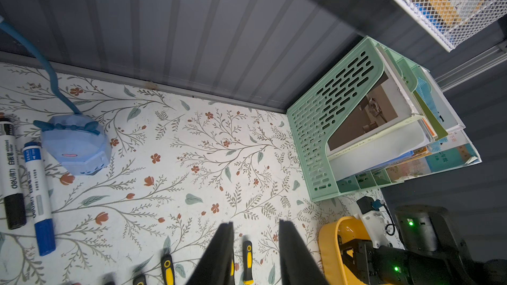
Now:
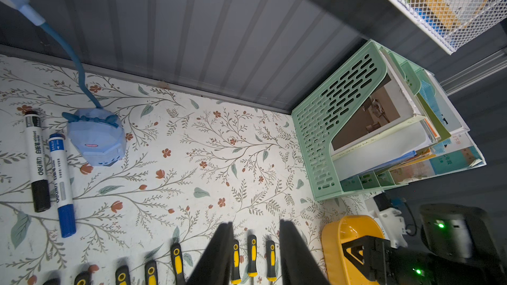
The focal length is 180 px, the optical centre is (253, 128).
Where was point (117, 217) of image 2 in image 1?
[102, 230]
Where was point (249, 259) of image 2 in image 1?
[245, 267]
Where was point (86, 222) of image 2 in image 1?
[67, 237]
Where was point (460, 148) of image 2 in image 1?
[456, 146]
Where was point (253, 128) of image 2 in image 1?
[247, 129]
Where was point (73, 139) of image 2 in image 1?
[48, 149]
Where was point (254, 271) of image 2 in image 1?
[250, 278]
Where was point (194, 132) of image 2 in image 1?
[185, 135]
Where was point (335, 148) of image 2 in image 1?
[331, 148]
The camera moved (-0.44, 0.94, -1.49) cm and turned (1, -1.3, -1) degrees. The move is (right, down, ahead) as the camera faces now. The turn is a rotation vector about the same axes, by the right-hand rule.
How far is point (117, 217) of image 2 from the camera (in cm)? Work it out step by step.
Same point in image 1: (102, 230)
Lens distortion: small, but non-square pixels can throw off triangulation
Depth by eye ≈ 27.3 cm
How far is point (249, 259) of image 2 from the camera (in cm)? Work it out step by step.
Same point in image 1: (245, 267)
Lens distortion: small, but non-square pixels can throw off triangulation
Depth by eye ≈ 33.0 cm
